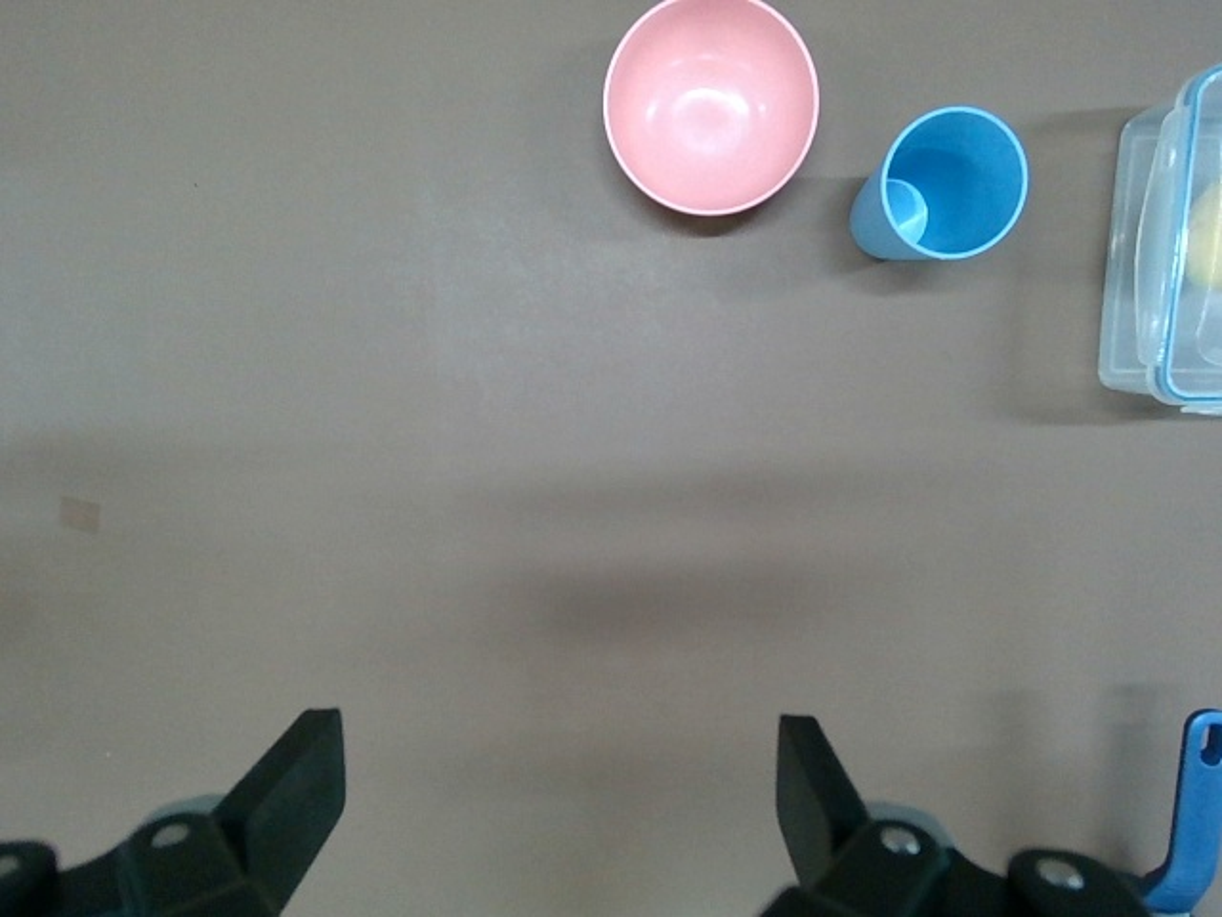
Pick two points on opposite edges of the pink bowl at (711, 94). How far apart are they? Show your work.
Physical span ~ 13.5 cm
Opposite edges: (604, 107), (818, 107)
Span in pixels = 818 - 604 = 214 px
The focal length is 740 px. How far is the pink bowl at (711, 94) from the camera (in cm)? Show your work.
Depth = focal length * physical span / span in pixels = 740 * 13.5 / 214 = 46.7 cm
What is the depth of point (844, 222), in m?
0.523
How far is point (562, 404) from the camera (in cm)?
54.1
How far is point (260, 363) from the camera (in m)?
0.540
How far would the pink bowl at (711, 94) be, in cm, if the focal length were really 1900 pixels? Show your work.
Depth = focal length * physical span / span in pixels = 1900 * 13.5 / 214 = 119.9 cm
